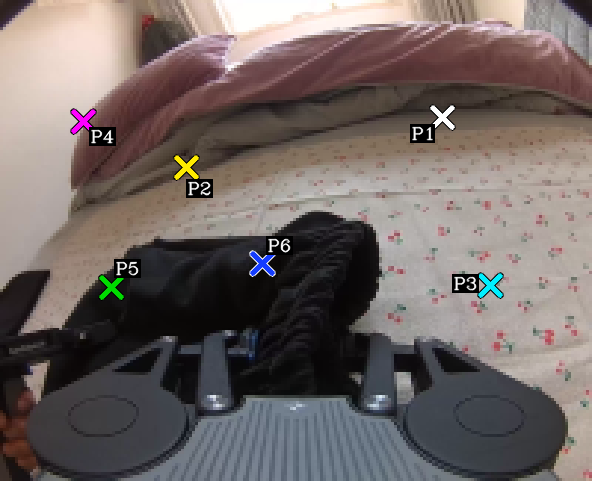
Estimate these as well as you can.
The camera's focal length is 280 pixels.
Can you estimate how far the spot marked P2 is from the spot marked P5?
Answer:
around 17.6 inches
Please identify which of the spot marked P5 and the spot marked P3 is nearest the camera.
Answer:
the spot marked P3
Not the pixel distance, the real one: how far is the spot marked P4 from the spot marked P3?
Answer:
around 82.9 inches
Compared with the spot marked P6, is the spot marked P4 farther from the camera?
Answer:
yes
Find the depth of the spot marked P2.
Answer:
around 22.3 inches
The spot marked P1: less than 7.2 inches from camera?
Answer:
no
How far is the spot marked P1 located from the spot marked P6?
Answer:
around 19.6 inches
